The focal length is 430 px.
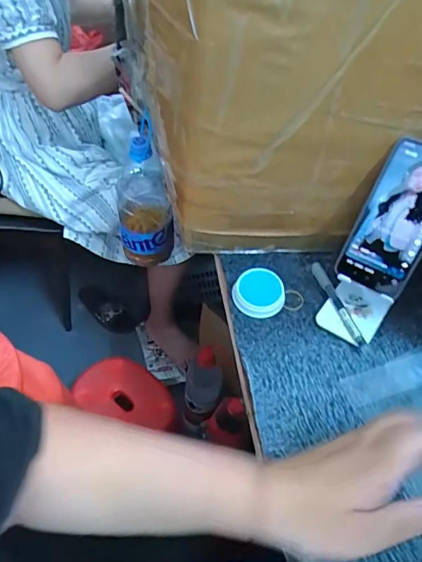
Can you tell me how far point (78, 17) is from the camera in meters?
1.063

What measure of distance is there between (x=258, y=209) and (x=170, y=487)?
13.05 inches

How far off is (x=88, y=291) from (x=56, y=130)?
0.587m

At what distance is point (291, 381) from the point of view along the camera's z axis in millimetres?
468

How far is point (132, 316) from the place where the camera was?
1281 millimetres

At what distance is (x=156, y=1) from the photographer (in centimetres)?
49.3

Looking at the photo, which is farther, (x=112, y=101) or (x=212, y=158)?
(x=112, y=101)

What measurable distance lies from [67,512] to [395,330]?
40.7cm

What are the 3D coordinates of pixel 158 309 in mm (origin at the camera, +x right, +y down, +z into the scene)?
(-152, 83, 1228)

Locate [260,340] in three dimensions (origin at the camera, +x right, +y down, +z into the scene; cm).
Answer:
(5.8, 6.9, 50.0)

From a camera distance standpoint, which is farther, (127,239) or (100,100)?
(100,100)

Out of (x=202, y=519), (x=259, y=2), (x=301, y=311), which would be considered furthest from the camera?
(x=301, y=311)

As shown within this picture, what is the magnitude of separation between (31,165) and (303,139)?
2.221ft

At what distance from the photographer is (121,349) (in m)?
1.286

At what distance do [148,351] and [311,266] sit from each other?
748mm

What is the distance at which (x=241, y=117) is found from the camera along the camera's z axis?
461mm

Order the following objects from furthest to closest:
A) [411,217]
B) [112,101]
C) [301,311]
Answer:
[112,101], [301,311], [411,217]

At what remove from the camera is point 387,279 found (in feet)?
1.602

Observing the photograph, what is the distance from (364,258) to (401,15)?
233mm

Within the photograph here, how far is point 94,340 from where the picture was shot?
4.283 feet

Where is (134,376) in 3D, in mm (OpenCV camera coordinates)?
(-195, 247, 1089)

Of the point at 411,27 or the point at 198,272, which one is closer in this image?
the point at 411,27

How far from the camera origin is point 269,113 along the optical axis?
451 millimetres
